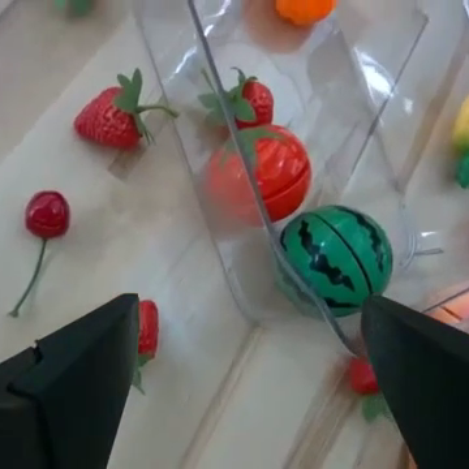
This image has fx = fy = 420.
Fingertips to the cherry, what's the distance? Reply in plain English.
Approximately 13.4 centimetres.
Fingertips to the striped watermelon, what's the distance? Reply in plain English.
Approximately 10.9 centimetres.
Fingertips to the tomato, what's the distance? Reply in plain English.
Approximately 11.2 centimetres.
